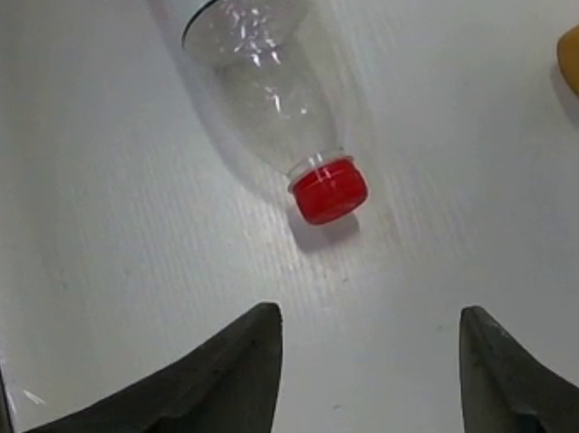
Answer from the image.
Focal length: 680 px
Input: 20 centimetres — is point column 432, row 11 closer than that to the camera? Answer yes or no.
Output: No.
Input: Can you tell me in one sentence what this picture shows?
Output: A clear plastic bottle with a red cap lies on a white surface, with two dark gripper fingers reaching in from the bottom of the view.
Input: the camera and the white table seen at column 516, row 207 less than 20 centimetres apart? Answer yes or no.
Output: No.
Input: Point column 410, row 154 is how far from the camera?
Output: 34.2 centimetres.
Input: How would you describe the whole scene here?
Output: A transparent bottle with a bright red cap is lying on a plain white surface, its cap pointing toward the gripper. Two black gripper fingers show at the bottom, spread apart with nothing between them. Part of a rounded, yellowish-orange object peeks in at the right edge.
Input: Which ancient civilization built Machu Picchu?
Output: Machu Picchu was built by the Inca.
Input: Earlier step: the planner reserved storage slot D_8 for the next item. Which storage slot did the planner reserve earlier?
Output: Slot D_8
